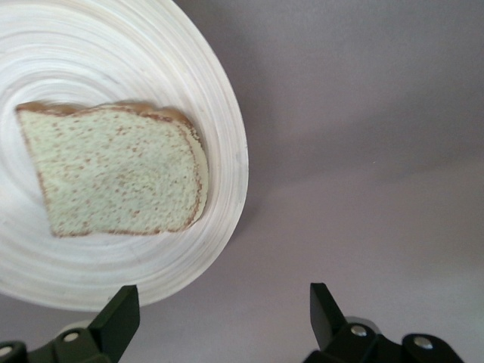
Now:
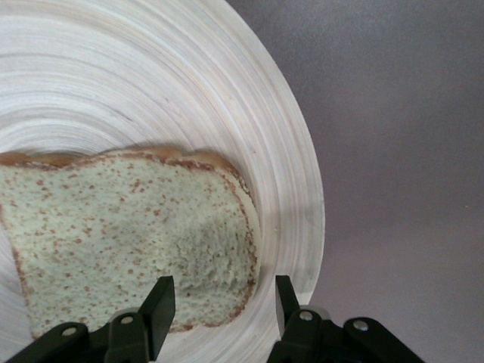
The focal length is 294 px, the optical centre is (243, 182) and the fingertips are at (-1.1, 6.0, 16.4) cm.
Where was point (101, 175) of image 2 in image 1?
[96, 121]
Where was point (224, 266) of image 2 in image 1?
[179, 189]
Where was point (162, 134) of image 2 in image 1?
[140, 95]
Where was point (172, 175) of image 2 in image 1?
[144, 123]
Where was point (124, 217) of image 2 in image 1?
[112, 152]
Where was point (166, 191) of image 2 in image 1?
[140, 135]
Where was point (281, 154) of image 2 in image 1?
[219, 113]
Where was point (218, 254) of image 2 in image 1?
[176, 180]
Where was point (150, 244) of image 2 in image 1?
[130, 172]
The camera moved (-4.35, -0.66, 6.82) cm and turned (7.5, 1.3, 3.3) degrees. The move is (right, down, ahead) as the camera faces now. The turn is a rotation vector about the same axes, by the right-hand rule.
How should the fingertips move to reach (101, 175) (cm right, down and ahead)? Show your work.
Same point in image 1: (96, 121)
Lens distortion: small, but the shift is too small to rely on once the turn is undone
Depth by eye ≈ 15.4 cm
Right of the camera = (x - centre x) * depth / focal length = (101 - 243) * 15.4 / 294 = -7.4 cm
Down from the camera = (y - centre y) * depth / focal length = (175 - 182) * 15.4 / 294 = -0.4 cm
From the fingertips = (right, down, depth) - fingertips = (-7.4, -0.4, 15.4) - (-1.1, 6.0, 16.4) = (-6.3, -6.4, -1.0) cm
Would closing now pinch that exact spot? no
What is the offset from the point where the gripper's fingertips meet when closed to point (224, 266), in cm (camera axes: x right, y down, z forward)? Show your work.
Same point in image 1: (179, 189)
Lens distortion: small
Corrected for the turn = (179, 189) rotated by (-7.5, -1.3, -3.3) degrees = (173, 232)
Disparity in x = 173 - 224 = -51 px
Pixels from centre = 173 - 243 = -70 px
Depth = (focal length * move right - pixels from centre * move ahead) / disparity = (294 * (-4.35) - (-70) * 6.82) / (-51) = (-1278.9 - (-477.4)) / (-51) = -801.5 / (-51) = 15.7 cm
Right of the camera = (x - centre x) * depth / focal length = (224 - 243) * 15.7 / 294 = -1.0 cm
Down from the camera = (y - centre y) * depth / focal length = (266 - 182) * 15.7 / 294 = 4.5 cm
From the fingertips = (right, down, depth) - fingertips = (-1.0, 4.5, 15.7) - (-1.1, 6.0, 16.4) = (0.1, -1.5, -0.7) cm
Would closing now pinch that exact spot? maybe
